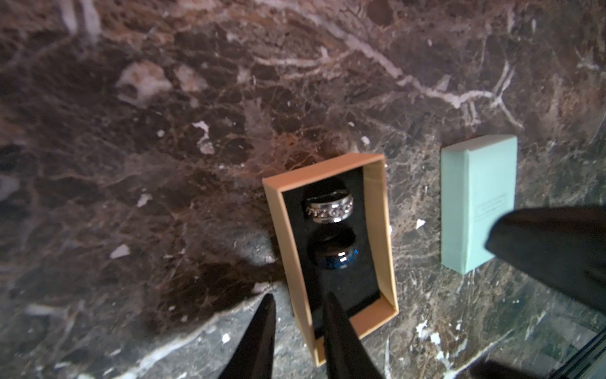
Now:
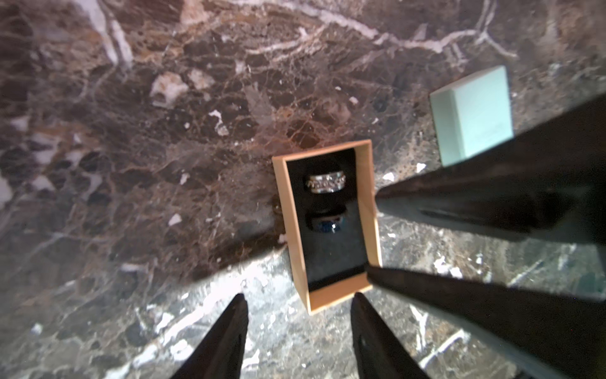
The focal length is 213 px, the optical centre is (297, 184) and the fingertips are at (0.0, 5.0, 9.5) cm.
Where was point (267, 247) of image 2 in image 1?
[236, 297]
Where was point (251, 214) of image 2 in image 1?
[225, 255]
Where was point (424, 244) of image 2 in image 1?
[410, 306]
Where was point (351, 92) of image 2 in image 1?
[364, 130]
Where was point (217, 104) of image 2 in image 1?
[206, 114]
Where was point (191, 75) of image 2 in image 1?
[178, 71]
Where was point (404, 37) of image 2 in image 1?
[427, 84]
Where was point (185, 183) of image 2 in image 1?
[144, 205]
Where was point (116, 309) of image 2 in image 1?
[7, 366]
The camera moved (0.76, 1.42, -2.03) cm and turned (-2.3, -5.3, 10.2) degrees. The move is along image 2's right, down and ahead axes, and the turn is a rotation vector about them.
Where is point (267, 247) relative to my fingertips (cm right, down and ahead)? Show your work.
In image 1: (236, 297)
Lens distortion: small
With the camera's turn undone = (236, 297) rotated by (2.3, 5.3, -10.2) degrees = (277, 291)
Disparity in y = 291 − 247 = 44 px
Pixels from centre = 291 − 184 = 107 px
Depth = (focal length × move down − pixels from centre × move ahead) ÷ disparity = (213 × 1.42 − 107 × (-2.03)) ÷ 44 = (302.46 − (-217.21)) ÷ 44 = 519.67 ÷ 44 = 11.8 cm
Right of the camera ≈ -1.7 cm
Down from the camera ≈ 3.3 cm
Offset = (right, down, depth) − fingertips = (-1.7, 3.3, 11.8) − (0.0, 5.0, 9.5) = (-1.7, -1.7, 2.3) cm
Between the fingers? no
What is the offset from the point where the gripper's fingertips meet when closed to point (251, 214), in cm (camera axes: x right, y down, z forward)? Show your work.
In image 1: (225, 255)
Lens distortion: small
With the camera's turn undone = (225, 255) rotated by (2.3, 5.3, -10.2) degrees = (259, 254)
Disparity in y = 254 − 214 = 40 px
Pixels from centre = 254 − 184 = 70 px
Depth = (focal length × move down − pixels from centre × move ahead) ÷ disparity = (213 × 1.42 − 70 × (-2.03)) ÷ 40 = (302.46 − (-142.1)) ÷ 40 = 444.56 ÷ 40 = 11.1 cm
Right of the camera = (x − centre x) × depth ÷ focal length = (251 − 297) × 11.1 ÷ 213 = -2.4 cm
Down from the camera = (y − centre y) × depth ÷ focal length = (214 − 184) × 11.1 ÷ 213 = 1.6 cm
Offset = (right, down, depth) − fingertips = (-2.4, 1.6, 11.1) − (0.0, 5.0, 9.5) = (-2.4, -3.4, 1.6) cm
Between the fingers? no
